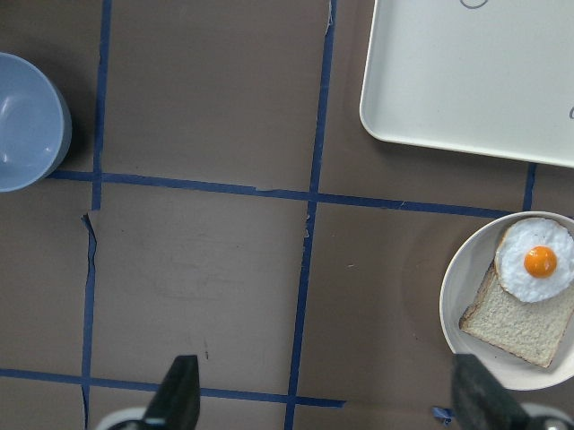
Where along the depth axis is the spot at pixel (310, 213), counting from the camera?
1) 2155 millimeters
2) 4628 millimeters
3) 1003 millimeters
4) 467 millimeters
4
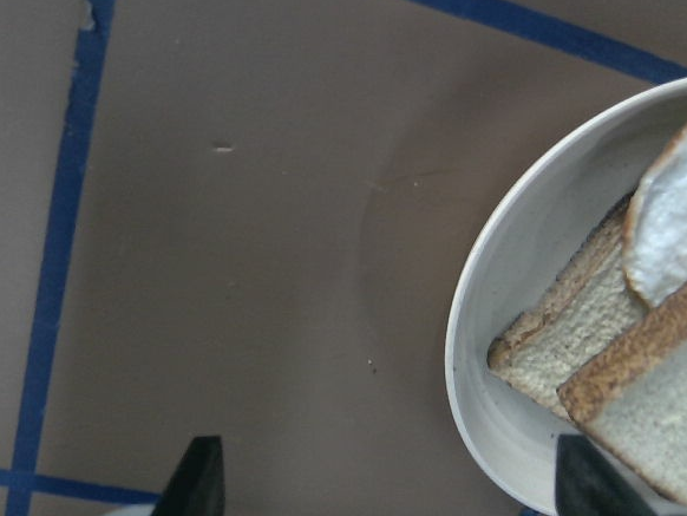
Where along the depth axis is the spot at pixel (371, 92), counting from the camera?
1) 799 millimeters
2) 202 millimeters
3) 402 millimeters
2
